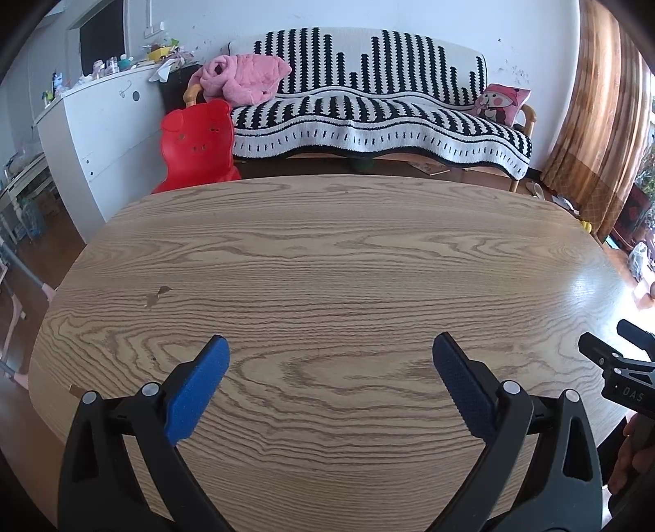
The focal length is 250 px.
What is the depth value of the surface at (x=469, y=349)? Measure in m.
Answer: around 0.217 meters
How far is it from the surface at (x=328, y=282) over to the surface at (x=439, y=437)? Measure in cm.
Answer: around 19.8 centimeters
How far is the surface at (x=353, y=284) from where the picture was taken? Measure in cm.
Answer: around 28.0 centimeters
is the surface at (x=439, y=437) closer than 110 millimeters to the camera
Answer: no
